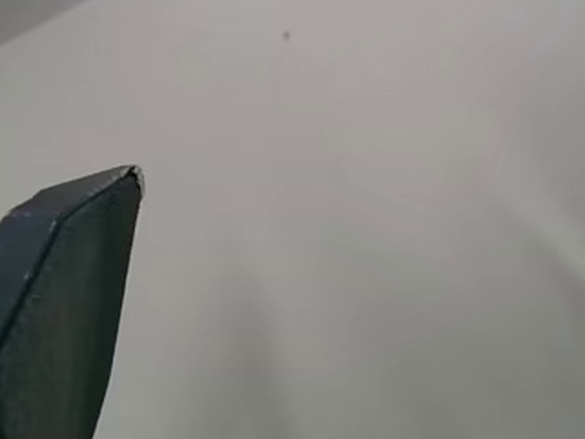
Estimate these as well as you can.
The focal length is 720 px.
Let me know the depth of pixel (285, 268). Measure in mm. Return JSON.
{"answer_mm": 172}
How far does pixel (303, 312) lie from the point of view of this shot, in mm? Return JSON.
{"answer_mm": 164}
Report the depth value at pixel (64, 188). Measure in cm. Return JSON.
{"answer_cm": 9.1}
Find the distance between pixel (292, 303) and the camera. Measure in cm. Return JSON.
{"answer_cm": 16.5}
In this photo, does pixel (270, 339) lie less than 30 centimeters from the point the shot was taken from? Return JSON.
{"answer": true}
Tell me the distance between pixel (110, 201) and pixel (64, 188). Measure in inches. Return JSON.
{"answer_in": 0.2}
